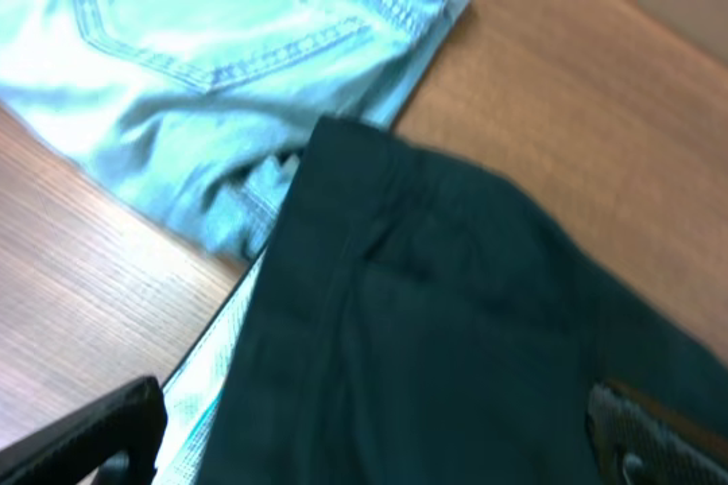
Prompt: What's the left-right separation from the fingertips to the plain black cloth shorts located at <440, 328>? Roughly is fine.
Response: Right 0.03 m

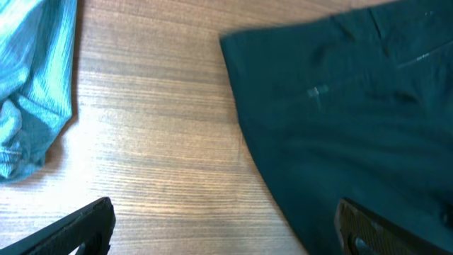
Prompt: What's the left-right separation from the fingertips to the plain black cloth shorts located at <342, 78>? Roughly is fine.
Response: Right 0.16 m

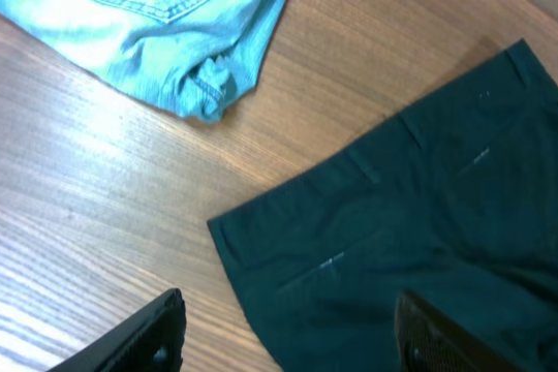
Prompt: What's the left-right separation from the fingertips to the plain black cloth shorts located at <461, 210>? Roughly is fine.
Response: Right 0.20 m

